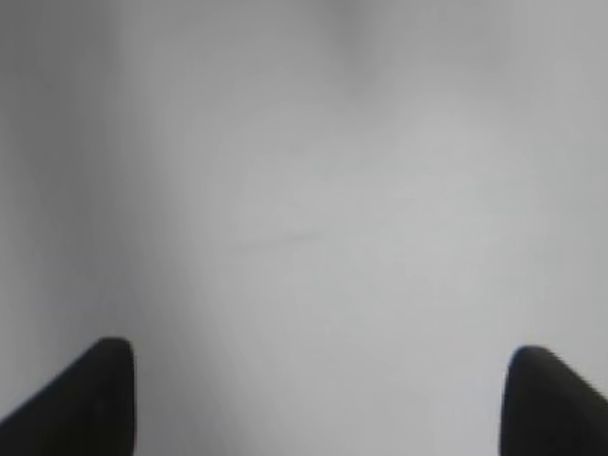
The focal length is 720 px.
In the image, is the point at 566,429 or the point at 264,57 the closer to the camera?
the point at 566,429

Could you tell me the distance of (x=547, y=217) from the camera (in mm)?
222

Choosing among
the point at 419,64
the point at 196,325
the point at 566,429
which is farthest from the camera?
the point at 196,325

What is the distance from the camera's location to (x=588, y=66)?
206mm

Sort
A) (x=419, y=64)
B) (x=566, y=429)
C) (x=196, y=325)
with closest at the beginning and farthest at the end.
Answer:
(x=566, y=429) < (x=419, y=64) < (x=196, y=325)

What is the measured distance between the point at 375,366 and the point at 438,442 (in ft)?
0.120

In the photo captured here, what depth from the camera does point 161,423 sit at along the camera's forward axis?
0.822 feet

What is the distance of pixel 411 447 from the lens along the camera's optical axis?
0.826 ft

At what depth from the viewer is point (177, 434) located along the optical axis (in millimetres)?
252

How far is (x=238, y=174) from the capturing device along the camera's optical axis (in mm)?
219

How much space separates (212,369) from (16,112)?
10.2cm

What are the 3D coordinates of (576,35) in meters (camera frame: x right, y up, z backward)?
(0.078, 0.055, -0.203)

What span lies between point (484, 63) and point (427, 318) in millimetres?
83

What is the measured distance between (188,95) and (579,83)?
0.377ft

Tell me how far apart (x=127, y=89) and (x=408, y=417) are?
0.465ft

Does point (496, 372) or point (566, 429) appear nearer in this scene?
point (566, 429)

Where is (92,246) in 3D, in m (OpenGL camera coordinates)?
(-0.067, -0.006, -0.229)

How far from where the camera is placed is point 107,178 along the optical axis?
0.221 metres

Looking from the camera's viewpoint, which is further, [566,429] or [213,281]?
[213,281]

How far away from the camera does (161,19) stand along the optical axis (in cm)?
20.4

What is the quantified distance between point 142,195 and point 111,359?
0.119 m

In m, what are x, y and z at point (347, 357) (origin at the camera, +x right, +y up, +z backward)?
(0.015, -0.043, -0.240)

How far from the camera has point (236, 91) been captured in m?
0.211
